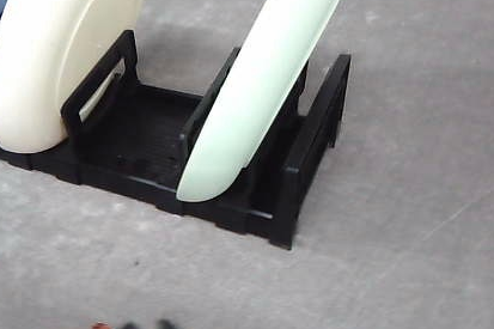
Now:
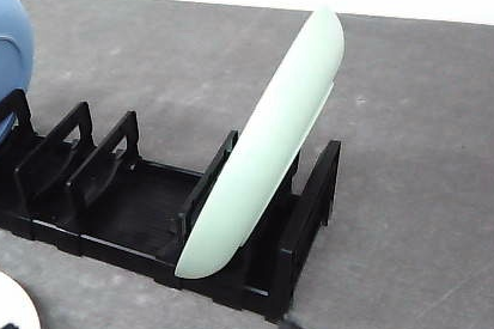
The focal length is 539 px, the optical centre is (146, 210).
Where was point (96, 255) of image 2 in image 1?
[96, 183]
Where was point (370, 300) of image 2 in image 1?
[376, 221]
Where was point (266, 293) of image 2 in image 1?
[270, 216]
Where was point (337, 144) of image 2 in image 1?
[347, 59]
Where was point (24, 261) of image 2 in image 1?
[23, 191]
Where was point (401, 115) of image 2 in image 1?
[413, 31]
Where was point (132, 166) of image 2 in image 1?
[131, 92]
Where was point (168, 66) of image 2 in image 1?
out of view
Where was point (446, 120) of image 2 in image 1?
[461, 35]
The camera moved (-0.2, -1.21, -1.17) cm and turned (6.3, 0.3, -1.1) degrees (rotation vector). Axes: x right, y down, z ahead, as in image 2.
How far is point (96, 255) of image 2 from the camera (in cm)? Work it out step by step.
In image 1: (96, 183)
Lens distortion: small
Without the rotation = (96, 183) rotated by (-6.3, -0.3, 1.1) degrees = (93, 241)
Parallax in y = 241 - 255 = -14 px
Pixels from centre = 241 - 210 = 31 px
Depth = (focal length · move down - pixels from centre · move ahead) / parallax = (539 · (-1.21) - 31 · (-1.17)) / (-14) = (-652.19 - (-36.27)) / (-14) = -615.92 / (-14) = 44.0 cm
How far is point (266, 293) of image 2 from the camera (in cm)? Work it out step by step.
In image 1: (270, 216)
Lens distortion: small
Without the rotation = (270, 216) rotated by (-6.3, -0.3, 1.1) degrees = (267, 278)
Parallax in y = 278 - 293 = -15 px
Pixels from centre = 278 - 210 = 68 px
Depth = (focal length · move down - pixels from centre · move ahead) / parallax = (539 · (-1.21) - 68 · (-1.17)) / (-15) = (-652.19 - (-79.56)) / (-15) = -572.63 / (-15) = 38.2 cm
